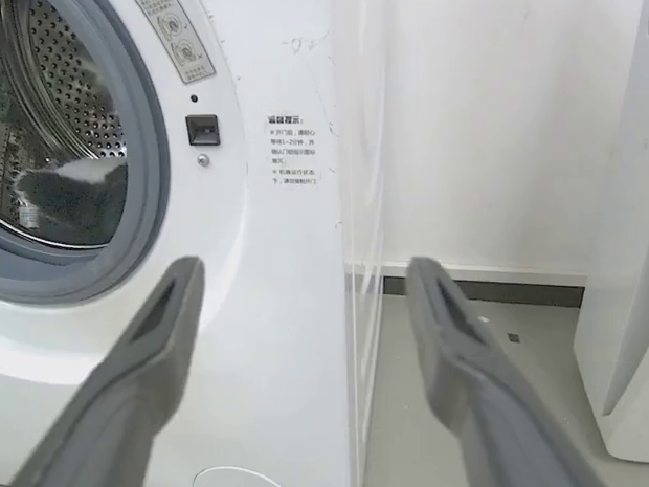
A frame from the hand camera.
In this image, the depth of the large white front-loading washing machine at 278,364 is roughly 16.8 in.
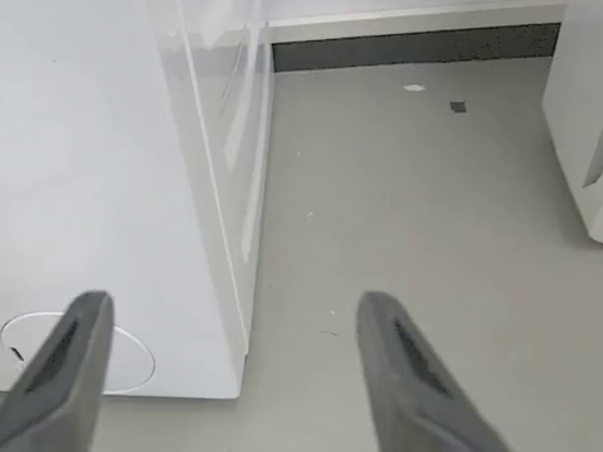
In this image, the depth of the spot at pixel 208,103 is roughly 13.9 in.
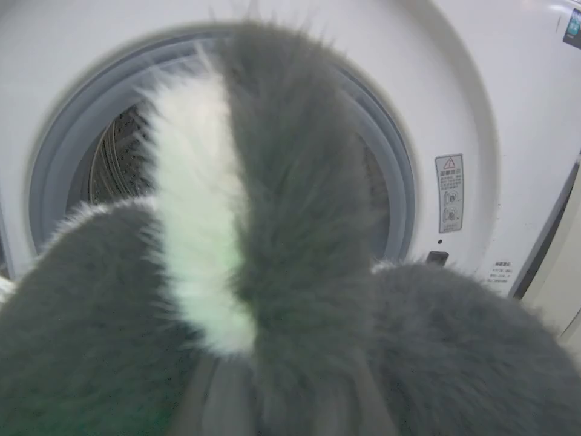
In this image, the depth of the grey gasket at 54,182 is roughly 8.7 in.
